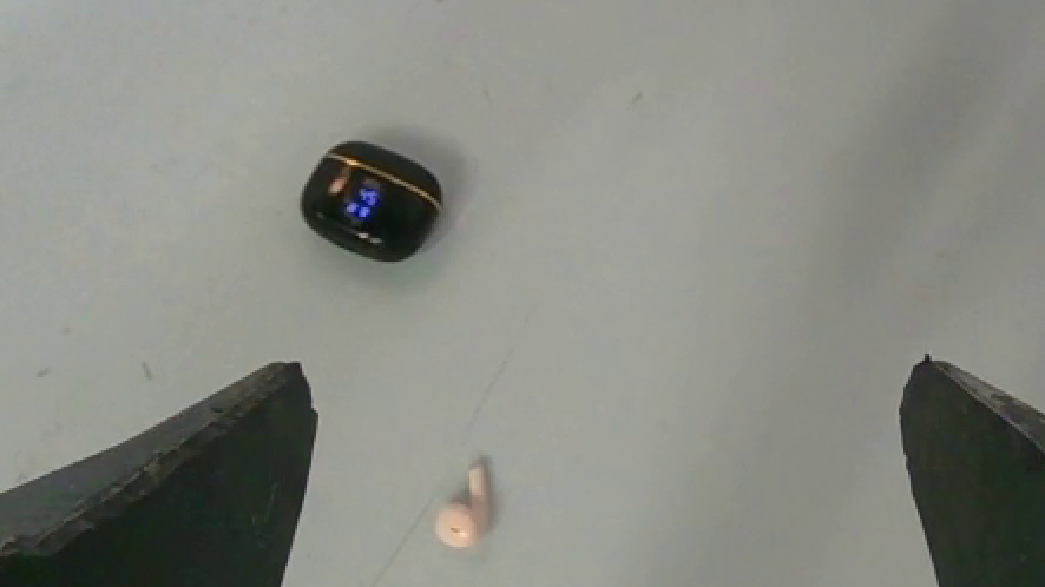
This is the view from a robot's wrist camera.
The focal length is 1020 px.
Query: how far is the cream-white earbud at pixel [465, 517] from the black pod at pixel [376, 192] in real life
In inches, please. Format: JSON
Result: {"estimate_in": 5.2}
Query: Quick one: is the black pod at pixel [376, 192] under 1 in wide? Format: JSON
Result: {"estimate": false}
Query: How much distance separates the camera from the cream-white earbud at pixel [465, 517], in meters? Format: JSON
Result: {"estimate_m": 0.370}
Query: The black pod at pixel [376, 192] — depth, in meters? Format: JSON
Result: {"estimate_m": 0.404}
